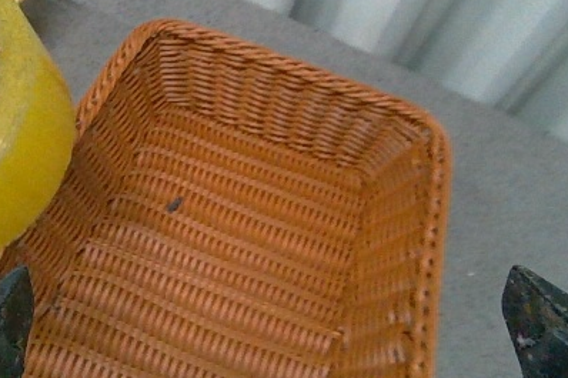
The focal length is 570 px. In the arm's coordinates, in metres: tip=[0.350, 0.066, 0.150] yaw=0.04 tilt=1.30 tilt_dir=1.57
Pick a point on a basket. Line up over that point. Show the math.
Basket: pixel (231, 254)
Where the gripper would land: below the image
Offset right in the image ≈ 0.047 m
Offset up in the image ≈ 0.161 m
Image right, in the arm's axes = (cos(yaw), sin(yaw)) = (cos(0.04), sin(0.04)) = (0.999, 0.040)
Image up, in the arm's axes = (-sin(yaw), cos(yaw)) = (-0.040, 0.999)
Move = offset right × image right + offset up × image up = 0.047 × (0.999, 0.040) + 0.161 × (-0.040, 0.999) = (0.041, 0.163) m
Goal = tip + move = (0.350, 0.066) + (0.041, 0.163) = (0.391, 0.229) m
Length of the move = √(0.041² + 0.163²) = 0.168 m
Lined up before the move (within 0.02 m)? 0.168 ≥ 0.02, so no
